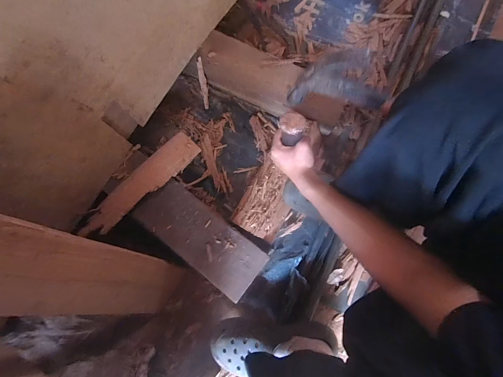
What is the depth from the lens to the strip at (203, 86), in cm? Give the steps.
Edge pixels: (198, 56), (208, 109)
True size parallel to the image plane: about 13.6 cm
Size in the image = sqrt((208 - 198)^2 + (109 - 56)^2) = 54 px
Focal length: about 250 px
Distance = focal length * true size / size in the image = 250 * 13.6 / 54 = 63.0 cm
